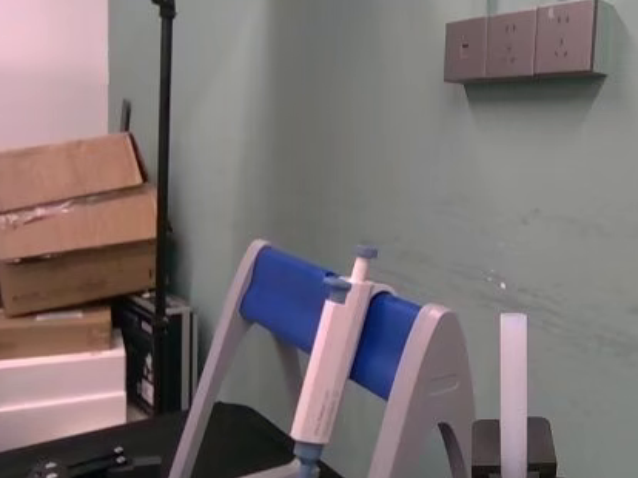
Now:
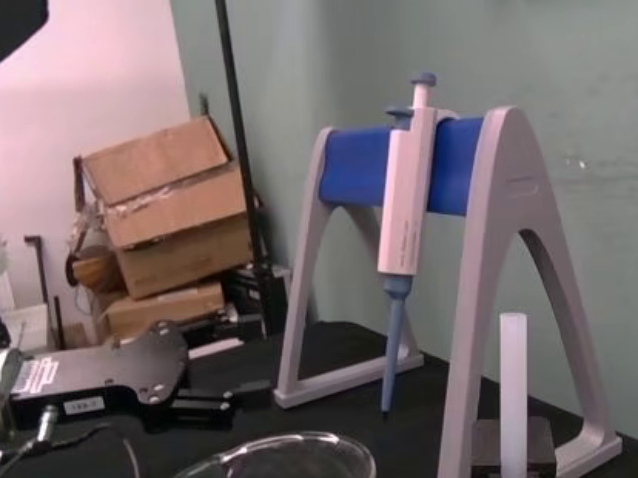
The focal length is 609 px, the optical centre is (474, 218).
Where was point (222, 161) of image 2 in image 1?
[137, 181]
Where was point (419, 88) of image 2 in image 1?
[360, 262]
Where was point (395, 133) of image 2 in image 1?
[329, 304]
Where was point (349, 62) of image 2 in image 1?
[289, 120]
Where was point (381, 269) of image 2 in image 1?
[295, 434]
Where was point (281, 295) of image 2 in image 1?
[176, 334]
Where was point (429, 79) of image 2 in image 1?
[369, 254]
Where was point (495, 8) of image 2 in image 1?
[443, 116]
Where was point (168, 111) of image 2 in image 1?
[86, 111]
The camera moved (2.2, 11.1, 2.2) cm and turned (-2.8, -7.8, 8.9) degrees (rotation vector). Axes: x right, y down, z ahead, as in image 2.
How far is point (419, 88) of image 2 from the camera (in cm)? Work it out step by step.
Same point in image 1: (360, 262)
Lens distortion: small
Without the rotation = (360, 262) rotated by (2.8, 7.8, -8.9) degrees = (450, 242)
Disparity in y = 242 - 88 = 154 px
Pixels from centre = 242 - 218 = 24 px
Depth = (focal length * move down - pixels from centre * move ahead) / disparity = (609 * 11.1 - 24 * 2.2) / 154 = (6759.9 - 52.8) / 154 = 6707.1 / 154 = 43.6 cm
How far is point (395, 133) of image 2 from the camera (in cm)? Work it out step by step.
Same point in image 1: (329, 304)
Lens distortion: small
Without the rotation = (329, 304) rotated by (2.8, 7.8, -8.9) degrees = (427, 287)
Disparity in y = 287 - 133 = 154 px
Pixels from centre = 287 - 218 = 69 px
Depth = (focal length * move down - pixels from centre * move ahead) / disparity = (609 * 11.1 - 69 * 2.2) / 154 = (6759.9 - 151.8) / 154 = 6608.1 / 154 = 42.9 cm
